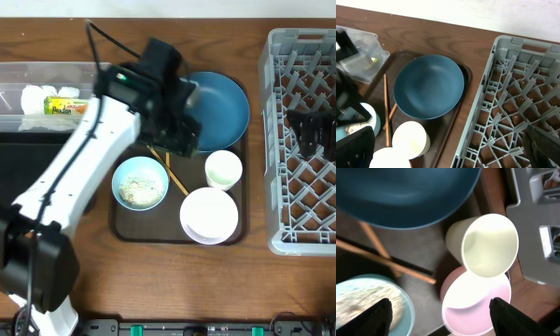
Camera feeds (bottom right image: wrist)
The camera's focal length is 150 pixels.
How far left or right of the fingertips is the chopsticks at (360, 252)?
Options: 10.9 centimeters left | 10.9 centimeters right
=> 10.9 centimeters left
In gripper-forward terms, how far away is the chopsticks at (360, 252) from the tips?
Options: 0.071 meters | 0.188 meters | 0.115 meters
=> 0.115 meters
